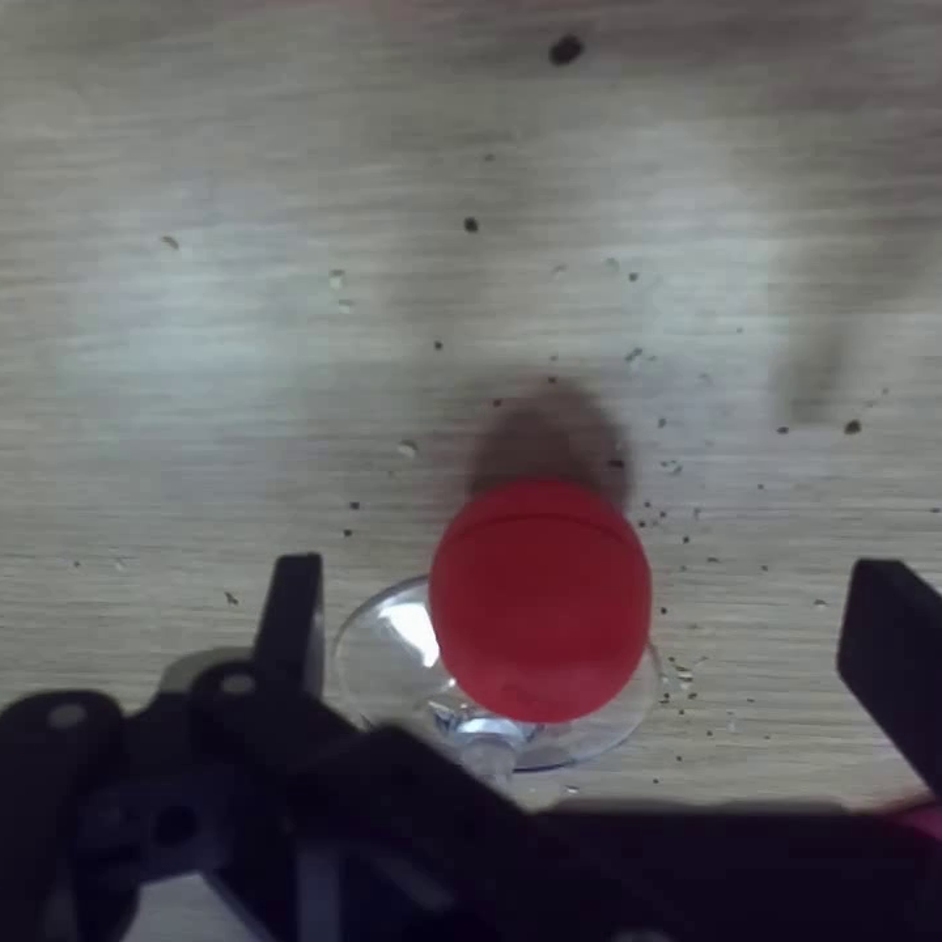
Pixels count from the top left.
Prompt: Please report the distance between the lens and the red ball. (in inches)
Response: 6.4 inches

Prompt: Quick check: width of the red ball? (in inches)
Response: 1.5 inches

